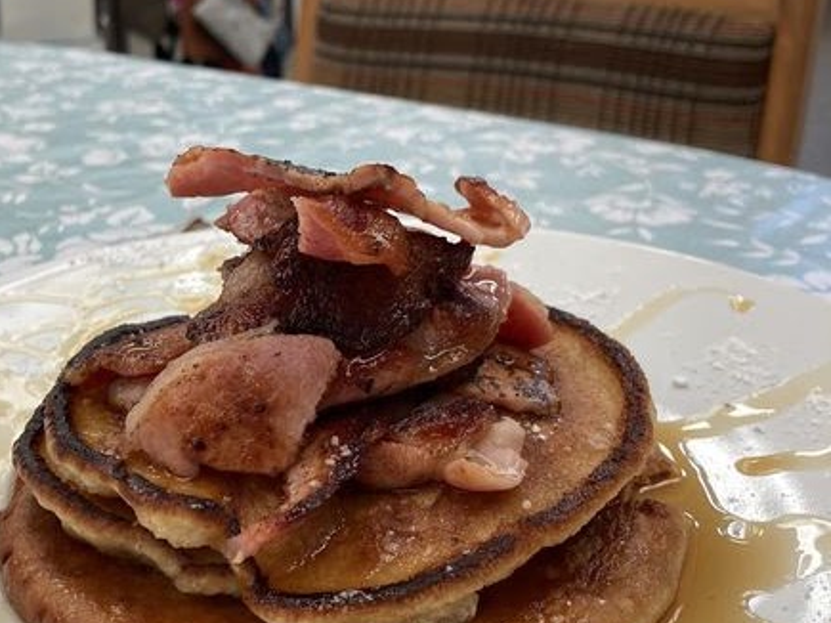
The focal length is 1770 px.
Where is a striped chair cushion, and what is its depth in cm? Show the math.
Location: (554, 60)
Edges: (318, 33), (765, 86)
Apparent span = sqrt((765 - 318)^2 + (86 - 33)^2) = 450 px
Actual span: about 40.0 cm
Distance = focal length * actual span / apparent span = 1770 * 40.0 / 450 = 157.3 cm
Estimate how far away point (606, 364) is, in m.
1.038
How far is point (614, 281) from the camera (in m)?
1.135
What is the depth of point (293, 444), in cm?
98.2
